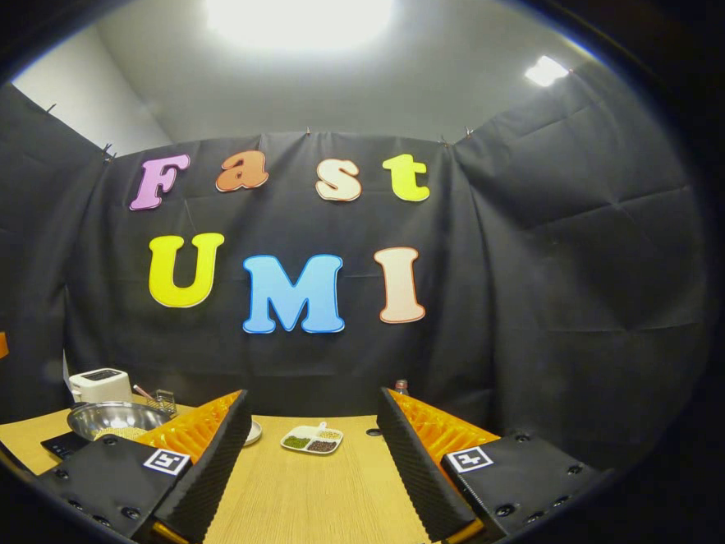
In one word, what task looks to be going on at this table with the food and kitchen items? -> Cooking
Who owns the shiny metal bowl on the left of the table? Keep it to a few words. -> Can't tell from the photo.
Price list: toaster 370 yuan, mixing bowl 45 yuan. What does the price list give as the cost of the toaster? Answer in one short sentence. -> The toaster costs 370 yuan.
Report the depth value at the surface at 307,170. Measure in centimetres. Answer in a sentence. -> In this image, the depth of the surface at 307,170 is roughly 103.5 cm.
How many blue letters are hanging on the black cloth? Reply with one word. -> One
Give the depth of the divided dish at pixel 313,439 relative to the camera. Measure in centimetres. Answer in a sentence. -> From the viewpoint of this photo, the divided dish at pixel 313,439 is 59.5 cm away.
